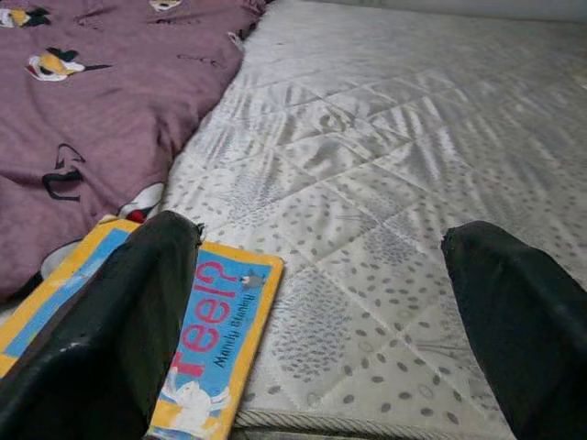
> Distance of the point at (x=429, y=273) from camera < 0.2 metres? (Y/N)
N
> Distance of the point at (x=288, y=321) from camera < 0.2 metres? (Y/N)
N
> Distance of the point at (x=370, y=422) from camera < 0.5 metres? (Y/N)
Y
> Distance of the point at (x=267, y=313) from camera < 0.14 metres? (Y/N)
N
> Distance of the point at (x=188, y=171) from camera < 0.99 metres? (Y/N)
Y
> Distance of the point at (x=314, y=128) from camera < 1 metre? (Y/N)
Y
